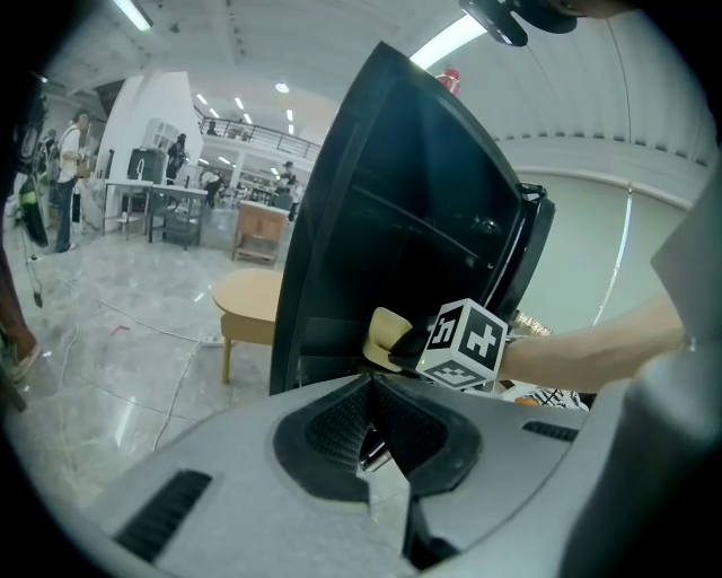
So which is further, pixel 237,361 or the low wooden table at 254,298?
pixel 237,361
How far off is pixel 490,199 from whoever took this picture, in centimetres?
25.8 centimetres
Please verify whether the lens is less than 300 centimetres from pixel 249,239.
yes
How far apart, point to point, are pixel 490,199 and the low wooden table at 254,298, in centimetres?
81.9 centimetres
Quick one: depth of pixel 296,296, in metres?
0.171 metres
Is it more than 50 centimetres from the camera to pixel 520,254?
no
